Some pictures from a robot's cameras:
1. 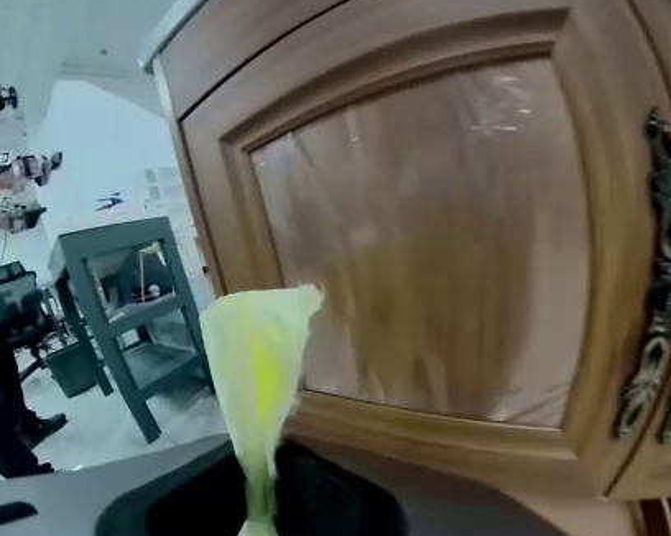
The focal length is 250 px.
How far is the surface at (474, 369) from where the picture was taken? 4.8 inches
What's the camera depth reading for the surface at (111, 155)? 101.4 inches
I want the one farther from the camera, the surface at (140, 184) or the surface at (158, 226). The surface at (140, 184)
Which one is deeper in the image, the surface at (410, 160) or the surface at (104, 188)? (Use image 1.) The surface at (104, 188)
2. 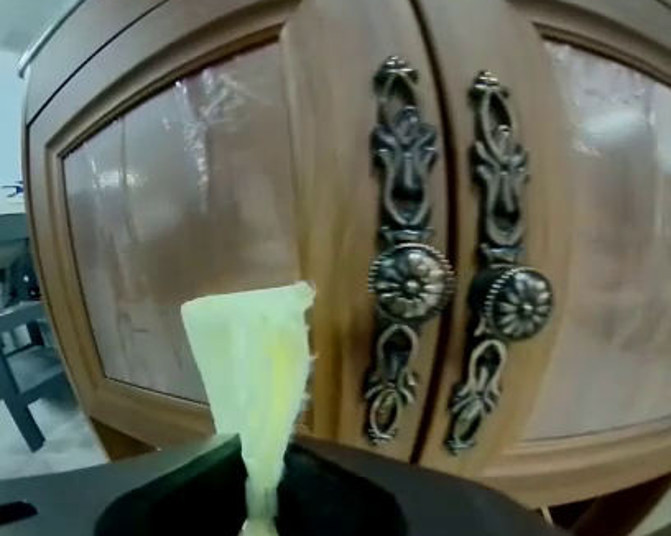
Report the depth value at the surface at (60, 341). 4.8 inches
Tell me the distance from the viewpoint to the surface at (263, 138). 3.5 inches
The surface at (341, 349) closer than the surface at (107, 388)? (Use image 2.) Yep
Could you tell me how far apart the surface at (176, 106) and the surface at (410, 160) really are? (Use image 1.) 6.9 inches
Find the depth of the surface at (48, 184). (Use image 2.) 4.1 inches
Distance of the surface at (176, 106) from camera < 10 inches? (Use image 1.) Yep
